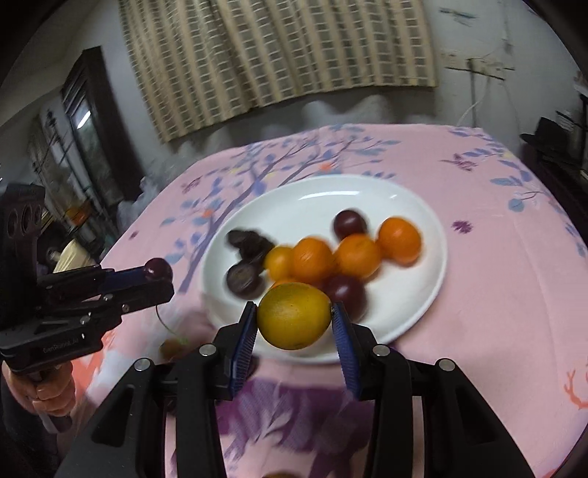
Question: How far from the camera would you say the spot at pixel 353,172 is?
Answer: Close to 14.0 inches.

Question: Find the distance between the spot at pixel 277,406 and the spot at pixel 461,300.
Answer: Around 7.1 inches.

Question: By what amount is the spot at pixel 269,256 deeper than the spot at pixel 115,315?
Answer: It's 4.5 inches farther away.

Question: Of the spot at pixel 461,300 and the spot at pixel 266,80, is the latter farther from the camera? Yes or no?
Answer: Yes.

